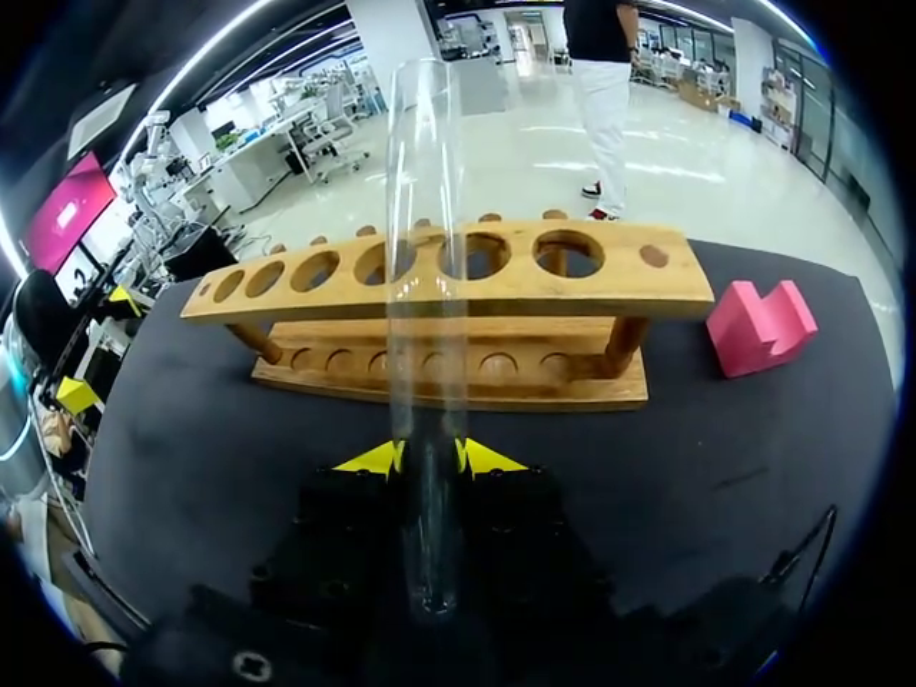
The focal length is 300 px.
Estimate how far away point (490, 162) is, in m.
1.951
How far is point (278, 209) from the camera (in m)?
2.486
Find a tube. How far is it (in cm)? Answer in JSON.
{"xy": [427, 307], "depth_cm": 8.0}
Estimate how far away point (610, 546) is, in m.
0.092
